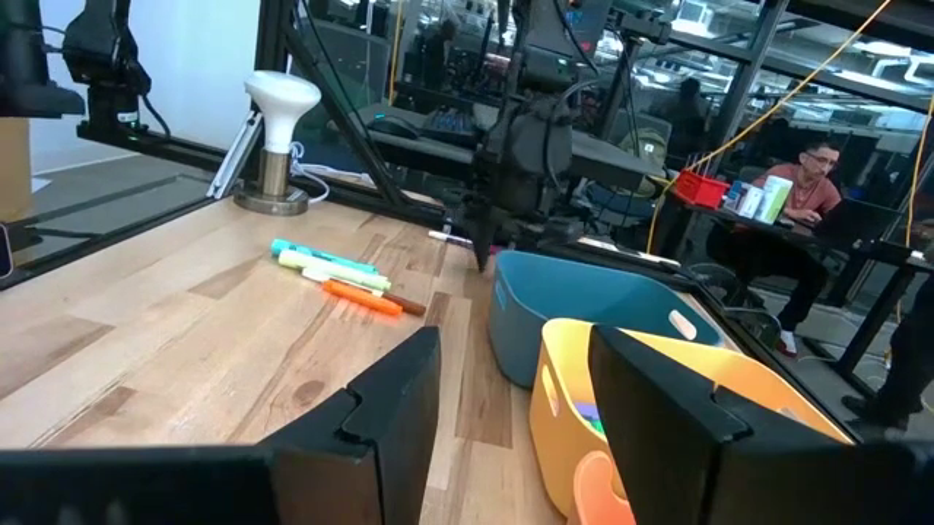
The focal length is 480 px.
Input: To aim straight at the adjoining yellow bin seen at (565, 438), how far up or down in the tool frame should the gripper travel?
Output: Down by 0.142m.
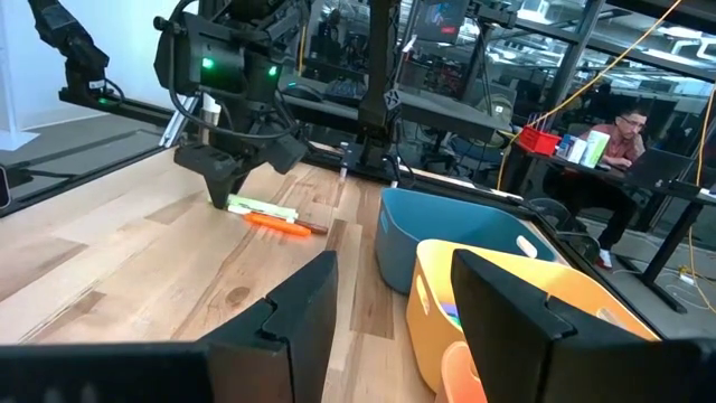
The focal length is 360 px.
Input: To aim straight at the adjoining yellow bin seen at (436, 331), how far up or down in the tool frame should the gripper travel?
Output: Down by 0.135m.
